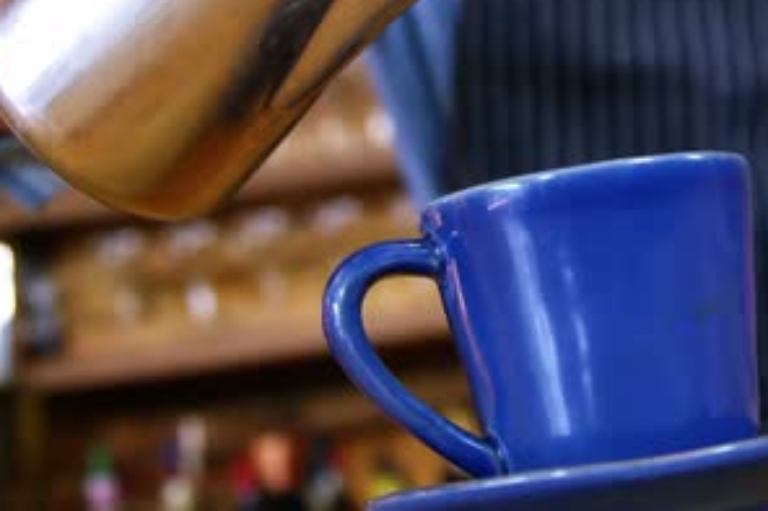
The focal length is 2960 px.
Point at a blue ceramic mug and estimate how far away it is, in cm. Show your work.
Pixel: (577, 315)
Edge pixels: (333, 351), (748, 289)
Apparent size = √((748 - 333)² + (351 - 289)²) = 420 px
True size ≈ 9.4 cm
Distance = focal length · true size / apparent size = 2960 · 9.4 / 420 = 66.2 cm
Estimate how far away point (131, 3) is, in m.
0.700
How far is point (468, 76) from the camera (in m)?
1.032
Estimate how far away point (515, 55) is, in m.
1.037
